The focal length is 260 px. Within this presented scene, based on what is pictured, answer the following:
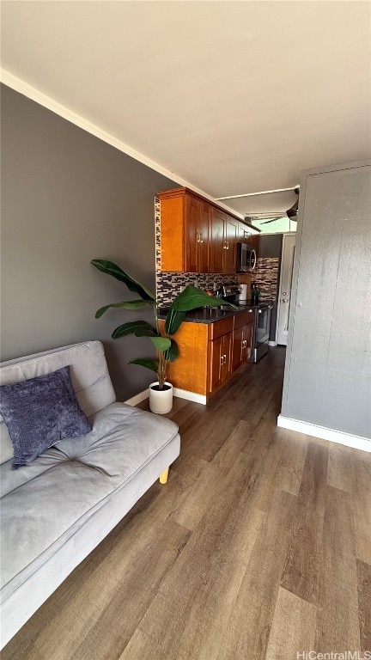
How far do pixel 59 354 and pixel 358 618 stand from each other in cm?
201

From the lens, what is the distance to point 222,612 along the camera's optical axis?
3.67ft

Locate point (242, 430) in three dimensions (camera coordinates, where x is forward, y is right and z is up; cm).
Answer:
(246, 54, -95)

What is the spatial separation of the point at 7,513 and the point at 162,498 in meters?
0.93

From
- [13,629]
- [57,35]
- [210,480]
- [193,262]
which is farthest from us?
[193,262]

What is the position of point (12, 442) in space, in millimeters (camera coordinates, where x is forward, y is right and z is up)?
(1353, -899, -582)

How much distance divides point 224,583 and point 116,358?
71.6 inches

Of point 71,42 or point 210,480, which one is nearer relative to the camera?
point 71,42

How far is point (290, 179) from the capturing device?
3041 mm

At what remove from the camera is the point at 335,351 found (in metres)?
2.22

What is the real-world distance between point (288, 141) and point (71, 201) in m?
1.82

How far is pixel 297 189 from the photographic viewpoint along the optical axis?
327 centimetres

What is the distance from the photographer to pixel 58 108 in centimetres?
180

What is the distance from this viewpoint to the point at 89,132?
2.03 metres

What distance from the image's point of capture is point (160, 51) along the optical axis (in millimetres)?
1339

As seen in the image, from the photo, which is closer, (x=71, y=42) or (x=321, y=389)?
(x=71, y=42)

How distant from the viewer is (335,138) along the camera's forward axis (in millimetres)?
2072

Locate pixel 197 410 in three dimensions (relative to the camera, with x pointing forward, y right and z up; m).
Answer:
(2.81, 0.13, -0.87)

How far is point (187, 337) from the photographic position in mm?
2908

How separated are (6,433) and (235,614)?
53.5 inches

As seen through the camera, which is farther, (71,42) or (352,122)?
(352,122)

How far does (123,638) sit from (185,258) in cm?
274

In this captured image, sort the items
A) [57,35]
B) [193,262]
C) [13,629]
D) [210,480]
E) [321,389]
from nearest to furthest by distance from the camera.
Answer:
[13,629]
[57,35]
[210,480]
[321,389]
[193,262]
